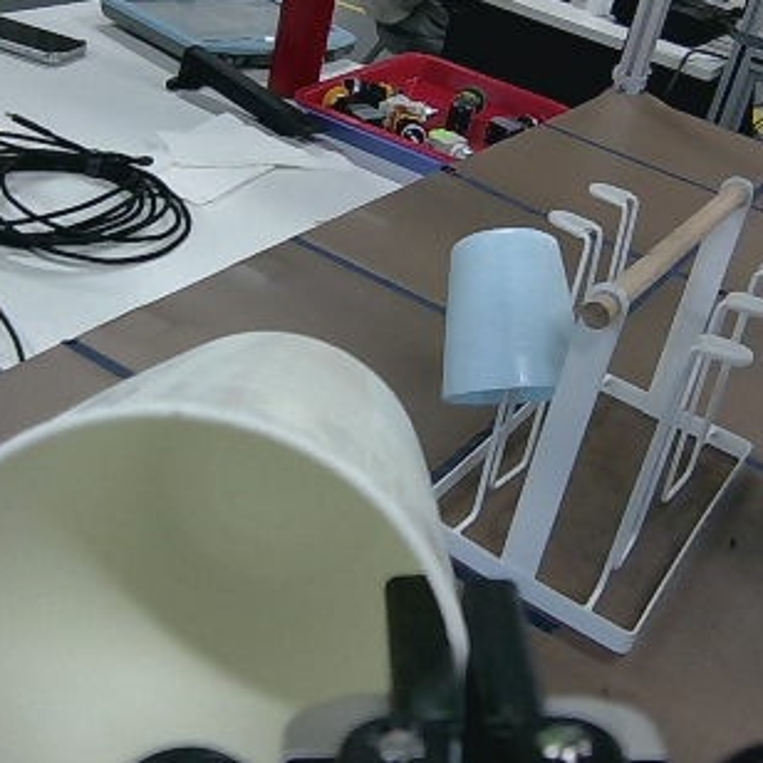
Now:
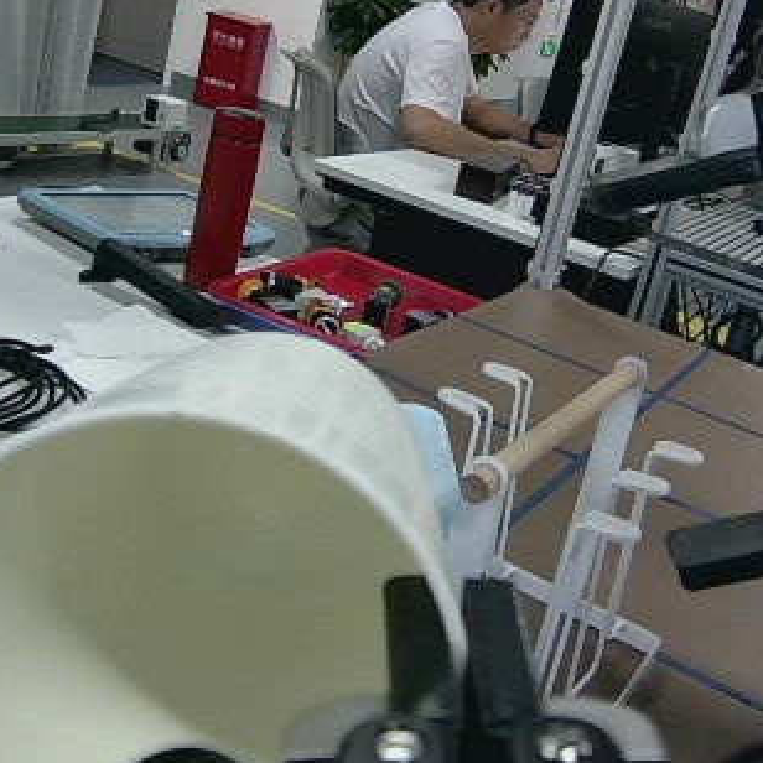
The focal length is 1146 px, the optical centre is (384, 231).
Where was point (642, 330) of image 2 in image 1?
[729, 136]
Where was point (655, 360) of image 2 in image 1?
[742, 167]
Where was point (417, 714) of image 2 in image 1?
on the gripper
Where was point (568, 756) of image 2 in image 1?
on the gripper
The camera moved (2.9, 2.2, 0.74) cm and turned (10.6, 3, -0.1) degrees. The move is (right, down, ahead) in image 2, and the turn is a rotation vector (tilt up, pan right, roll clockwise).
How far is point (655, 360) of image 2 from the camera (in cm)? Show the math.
Same point in image 1: (742, 167)
Lens distortion: small
Without the rotation = (742, 167) rotated by (-10.6, -3, 0.1) degrees = (679, 380)
Disparity in x = 679 - 655 = 24 px
Pixels from centre = 679 - 384 = 295 px
Depth = (focal length * move right - pixels from centre * move ahead) / disparity = (1146 * 2.9 - 295 * 0.74) / 24 = (3323.4 - 218.3) / 24 = 3105.1 / 24 = 129.4 cm
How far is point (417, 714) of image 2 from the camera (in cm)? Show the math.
Same point in image 1: it moves with the camera, so can't triangulate
Estimated depth ~ 12.1 cm
